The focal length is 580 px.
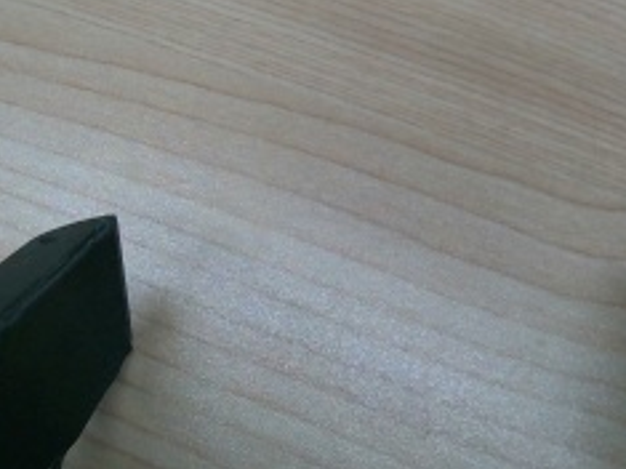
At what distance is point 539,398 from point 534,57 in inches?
2.81

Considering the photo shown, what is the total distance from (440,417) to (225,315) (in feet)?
0.130

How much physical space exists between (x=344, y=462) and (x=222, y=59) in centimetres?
8.4

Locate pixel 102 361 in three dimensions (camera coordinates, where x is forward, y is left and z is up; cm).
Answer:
(8.1, 2.8, -1.7)

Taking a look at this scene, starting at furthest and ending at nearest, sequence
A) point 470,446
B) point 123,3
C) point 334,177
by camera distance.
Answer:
point 123,3, point 334,177, point 470,446

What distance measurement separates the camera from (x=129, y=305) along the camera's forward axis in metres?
0.104

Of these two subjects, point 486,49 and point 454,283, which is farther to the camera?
point 486,49

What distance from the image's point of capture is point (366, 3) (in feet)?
0.424

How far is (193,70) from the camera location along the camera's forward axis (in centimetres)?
12.4

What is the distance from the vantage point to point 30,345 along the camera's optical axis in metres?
0.066

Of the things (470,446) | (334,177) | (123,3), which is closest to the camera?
(470,446)

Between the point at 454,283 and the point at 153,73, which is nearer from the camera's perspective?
the point at 454,283

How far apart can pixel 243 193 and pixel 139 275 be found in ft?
0.079

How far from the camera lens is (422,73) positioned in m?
0.121

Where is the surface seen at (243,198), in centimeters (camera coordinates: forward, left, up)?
(11.1, 1.3, 0.7)

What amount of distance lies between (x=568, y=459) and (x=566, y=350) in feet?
0.056

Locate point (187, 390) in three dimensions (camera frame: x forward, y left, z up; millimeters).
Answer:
(97, 20, -25)

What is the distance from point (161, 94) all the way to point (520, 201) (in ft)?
0.249

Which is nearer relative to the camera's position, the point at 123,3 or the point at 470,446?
the point at 470,446

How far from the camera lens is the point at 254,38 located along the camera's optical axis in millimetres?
126

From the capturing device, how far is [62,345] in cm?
7.1

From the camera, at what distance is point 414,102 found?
0.386 feet

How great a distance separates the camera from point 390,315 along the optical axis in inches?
3.95
